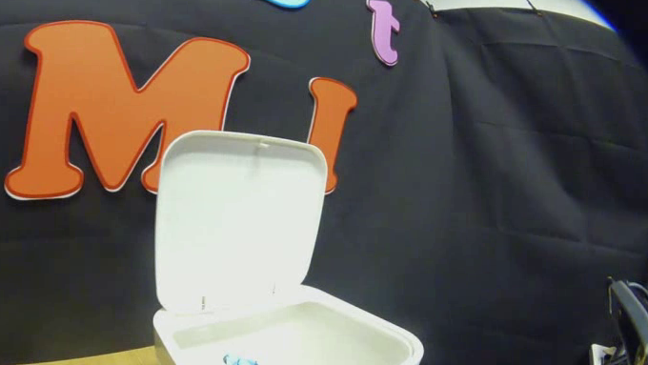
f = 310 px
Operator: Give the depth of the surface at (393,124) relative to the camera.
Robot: The distance between the lens and the surface at (393,124) is 81.2 cm.
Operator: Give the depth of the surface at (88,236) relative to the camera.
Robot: The distance between the lens and the surface at (88,236) is 36.0 cm.
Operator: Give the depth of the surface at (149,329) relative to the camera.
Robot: The distance between the lens and the surface at (149,329) is 45.5 cm.
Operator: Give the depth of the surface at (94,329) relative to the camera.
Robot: The distance between the lens and the surface at (94,329) is 37.2 cm.
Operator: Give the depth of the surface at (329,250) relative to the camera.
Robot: The distance between the lens and the surface at (329,250) is 72.4 cm.
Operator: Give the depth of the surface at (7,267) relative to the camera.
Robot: The distance between the lens and the surface at (7,267) is 25.3 cm.
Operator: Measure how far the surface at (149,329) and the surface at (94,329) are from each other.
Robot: The direct distance between the surface at (149,329) and the surface at (94,329) works out to 11.4 cm.
